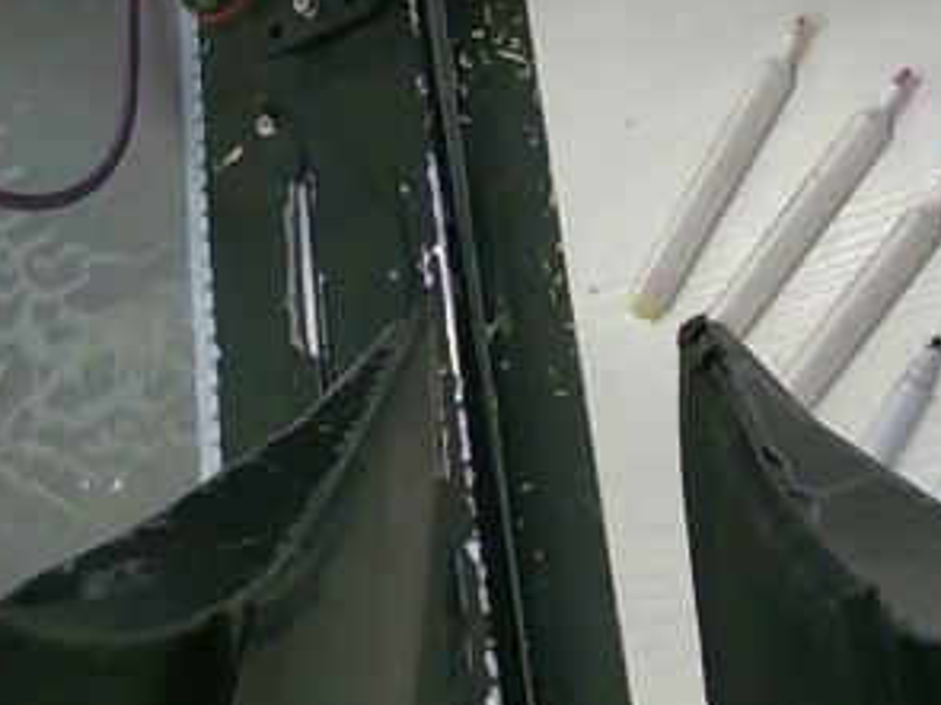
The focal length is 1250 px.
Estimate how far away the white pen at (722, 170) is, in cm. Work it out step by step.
Actual size ~ 11.3 cm
Opposite edges: (639, 317), (808, 21)
Apparent size = sqrt((808 - 639)**2 + (317 - 21)**2) = 341 px
Depth = focal length * actual size / apparent size = 1250 * 11.3 / 341 = 41.4 cm
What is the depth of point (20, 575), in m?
0.530
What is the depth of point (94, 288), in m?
0.551
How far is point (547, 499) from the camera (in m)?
0.427
